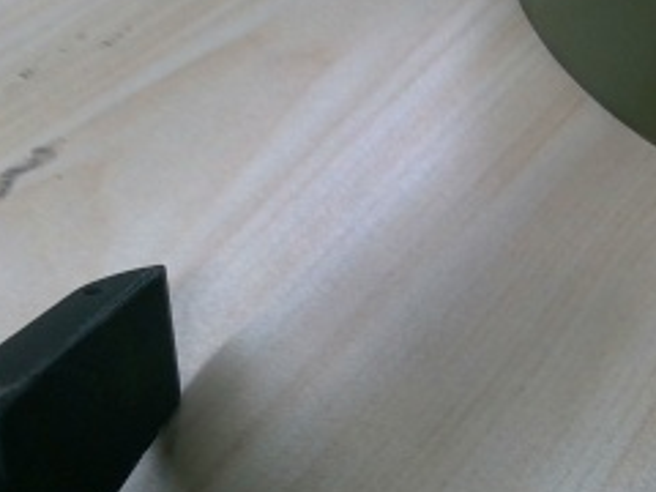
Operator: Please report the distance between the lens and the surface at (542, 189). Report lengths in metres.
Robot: about 0.110 metres
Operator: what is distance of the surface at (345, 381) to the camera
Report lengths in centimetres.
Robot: about 9.9 centimetres
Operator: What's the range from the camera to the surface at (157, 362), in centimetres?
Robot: about 8.2 centimetres
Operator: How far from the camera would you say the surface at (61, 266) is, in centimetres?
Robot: about 11.6 centimetres
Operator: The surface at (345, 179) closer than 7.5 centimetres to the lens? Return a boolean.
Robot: false
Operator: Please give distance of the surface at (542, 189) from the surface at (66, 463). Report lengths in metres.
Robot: about 0.088 metres
